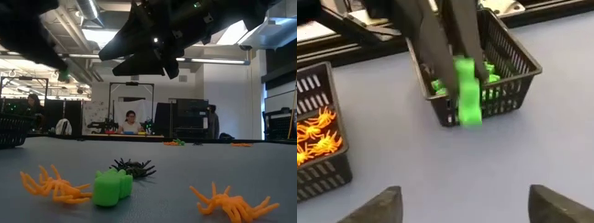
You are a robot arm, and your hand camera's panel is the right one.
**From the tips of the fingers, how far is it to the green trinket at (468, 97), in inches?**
2.7

